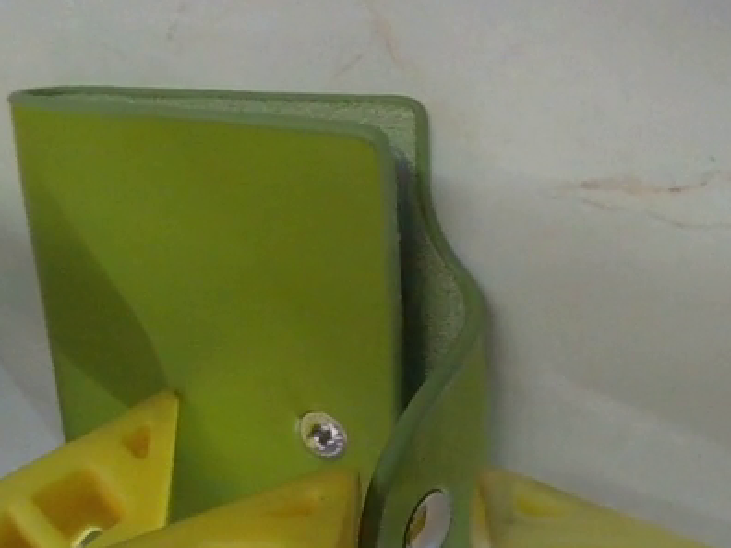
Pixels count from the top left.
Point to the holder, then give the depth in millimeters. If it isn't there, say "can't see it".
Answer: (209, 264), 116 millimetres
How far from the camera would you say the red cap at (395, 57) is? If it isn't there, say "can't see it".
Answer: can't see it
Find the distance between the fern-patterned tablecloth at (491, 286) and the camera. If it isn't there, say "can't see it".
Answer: can't see it
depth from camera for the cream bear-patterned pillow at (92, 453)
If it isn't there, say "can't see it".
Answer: can't see it
